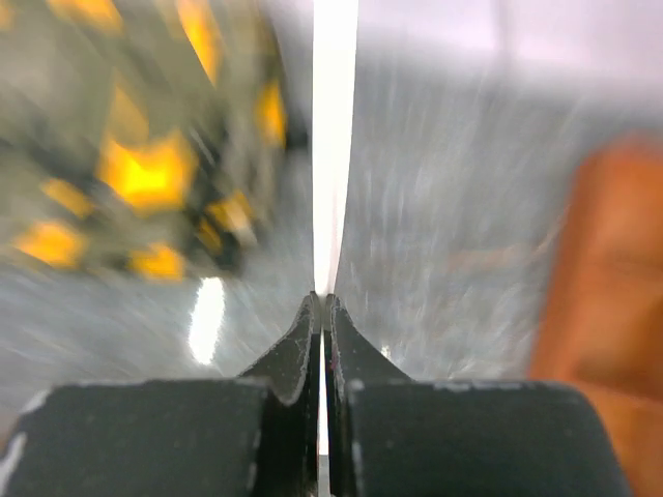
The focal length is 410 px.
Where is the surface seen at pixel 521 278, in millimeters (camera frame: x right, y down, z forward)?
(165, 25, 346)

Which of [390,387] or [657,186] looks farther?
[657,186]

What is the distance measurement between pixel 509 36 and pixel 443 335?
242mm

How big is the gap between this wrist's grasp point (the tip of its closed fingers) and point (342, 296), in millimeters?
209

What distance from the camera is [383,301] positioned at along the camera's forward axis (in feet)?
1.158

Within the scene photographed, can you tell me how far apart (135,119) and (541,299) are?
0.377m

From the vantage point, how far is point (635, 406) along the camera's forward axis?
294 millimetres

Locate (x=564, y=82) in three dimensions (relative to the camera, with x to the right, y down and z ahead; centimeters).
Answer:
(19.7, -14.0, 33.6)

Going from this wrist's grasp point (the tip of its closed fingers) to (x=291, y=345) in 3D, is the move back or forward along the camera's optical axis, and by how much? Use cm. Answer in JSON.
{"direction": "back", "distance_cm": 5.1}

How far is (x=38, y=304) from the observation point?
0.377m

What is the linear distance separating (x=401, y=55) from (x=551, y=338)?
26.8cm

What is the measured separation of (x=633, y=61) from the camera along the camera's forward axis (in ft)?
0.965

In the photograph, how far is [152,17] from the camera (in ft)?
1.202

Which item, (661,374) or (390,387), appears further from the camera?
(661,374)

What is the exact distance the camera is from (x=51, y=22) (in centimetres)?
36.1

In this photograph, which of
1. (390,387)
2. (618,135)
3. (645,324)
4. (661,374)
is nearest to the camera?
(390,387)

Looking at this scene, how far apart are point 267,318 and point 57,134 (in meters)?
0.246

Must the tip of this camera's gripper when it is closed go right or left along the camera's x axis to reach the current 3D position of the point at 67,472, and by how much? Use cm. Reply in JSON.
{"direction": "left", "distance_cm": 1.7}

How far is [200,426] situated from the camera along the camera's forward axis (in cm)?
3.2

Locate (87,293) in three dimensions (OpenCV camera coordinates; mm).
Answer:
(-225, 41, 374)

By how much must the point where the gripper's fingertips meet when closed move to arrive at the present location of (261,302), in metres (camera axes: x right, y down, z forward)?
(-0.059, 0.027, 0.212)

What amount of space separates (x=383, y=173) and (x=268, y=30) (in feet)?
0.523

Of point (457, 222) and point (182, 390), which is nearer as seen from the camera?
point (182, 390)

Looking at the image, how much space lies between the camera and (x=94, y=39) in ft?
1.173

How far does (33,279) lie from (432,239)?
372 mm

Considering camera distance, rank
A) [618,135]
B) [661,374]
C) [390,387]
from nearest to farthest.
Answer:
[390,387]
[661,374]
[618,135]

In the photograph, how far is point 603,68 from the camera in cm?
31.0
